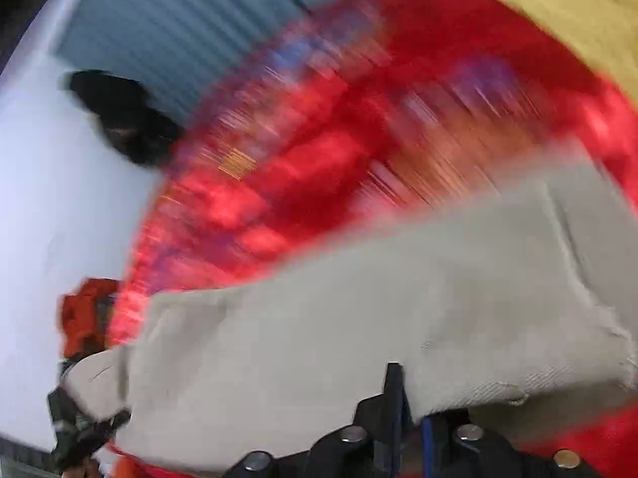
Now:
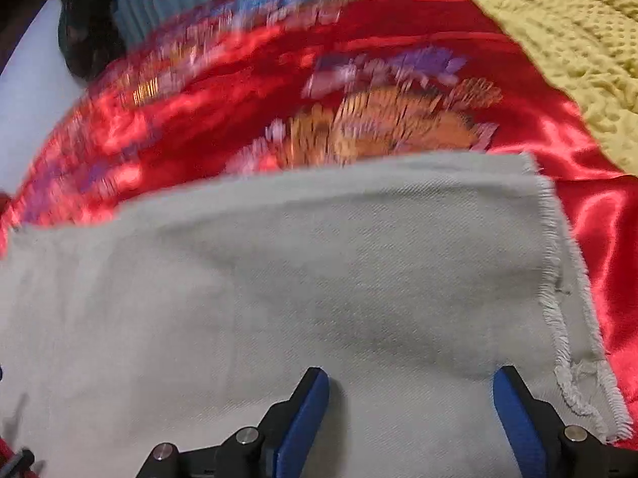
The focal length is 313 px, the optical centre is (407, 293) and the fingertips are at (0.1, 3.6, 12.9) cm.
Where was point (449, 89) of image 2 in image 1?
[506, 97]
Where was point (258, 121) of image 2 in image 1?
[358, 167]
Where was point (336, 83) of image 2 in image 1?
[410, 116]
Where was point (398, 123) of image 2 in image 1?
[475, 139]
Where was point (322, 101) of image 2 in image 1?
[405, 135]
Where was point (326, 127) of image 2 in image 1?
[419, 158]
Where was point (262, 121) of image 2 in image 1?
[361, 165]
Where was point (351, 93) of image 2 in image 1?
[426, 122]
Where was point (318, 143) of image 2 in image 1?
[419, 174]
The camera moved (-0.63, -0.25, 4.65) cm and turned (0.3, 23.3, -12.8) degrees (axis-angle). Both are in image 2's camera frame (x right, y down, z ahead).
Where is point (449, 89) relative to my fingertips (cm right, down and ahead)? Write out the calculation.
Match in image 1: (506, 97)
Lens distortion: too large to triangulate
Depth ~ 19.0 cm
Right of the camera ~ 3.0 cm
Down from the camera ~ -14.8 cm
From the fingertips = (right, down, depth) - fingertips = (3.0, -14.8, 19.0) - (0.1, 3.6, 12.9) = (2.9, -18.4, 6.1) cm
Between the fingers? no
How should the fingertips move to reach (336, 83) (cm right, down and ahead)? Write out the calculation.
Match in image 1: (410, 116)
Lens distortion: too large to triangulate
Depth ~ 21.0 cm
Right of the camera ~ -5.8 cm
Down from the camera ~ -17.3 cm
From the fingertips = (right, down, depth) - fingertips = (-5.8, -17.3, 21.0) - (0.1, 3.6, 12.9) = (-5.9, -20.9, 8.1) cm
Between the fingers? no
